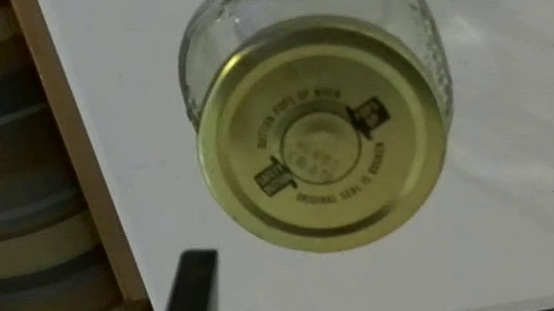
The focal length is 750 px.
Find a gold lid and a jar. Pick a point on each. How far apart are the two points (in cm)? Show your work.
Gold lid: pixel (323, 121), depth ≈ 19.8 cm
Jar: pixel (314, 67), depth ≈ 19.3 cm
Difference in the image plane ≈ 1.4 cm
Depth difference = 19.8 − 19.3 = 0.5 cm
Distance = √(difference in the image plane² + depth difference²) = √(1.4² + 0.5²) = 1.5 cm
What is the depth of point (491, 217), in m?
0.405
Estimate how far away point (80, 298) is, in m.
0.482
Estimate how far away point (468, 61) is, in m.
0.365
